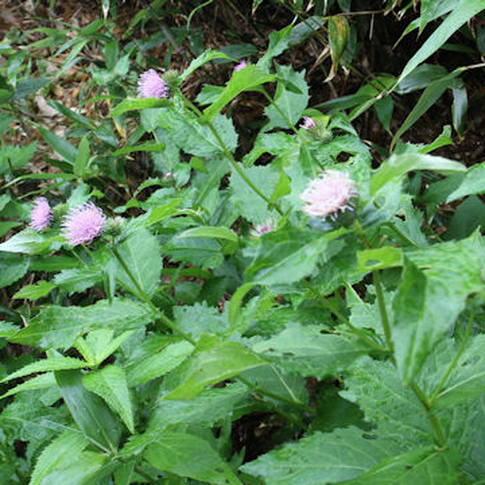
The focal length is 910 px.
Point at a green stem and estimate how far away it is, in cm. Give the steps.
Pixel: (232, 158)
Edges: (181, 93), (280, 214)
Size in pixels = √((280 − 181)² + (214 − 93)²) = 156 px
True size ≈ 11.4 cm
Depth = focal length × true size ÷ size in pixels = 910 × 11.4 ÷ 156 = 66.5 cm
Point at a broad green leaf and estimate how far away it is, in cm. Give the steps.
Pixel: (433, 298)
Edges: (399, 371), (470, 237)
Size in pixels = √((470 − 399)² + (371 − 237)²) = 152 px
True size ≈ 6.7 cm
Depth = focal length × true size ÷ size in pixels = 910 × 6.7 ÷ 152 = 40.1 cm
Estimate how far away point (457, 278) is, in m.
0.405
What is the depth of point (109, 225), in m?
0.600
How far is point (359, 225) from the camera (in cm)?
44.7
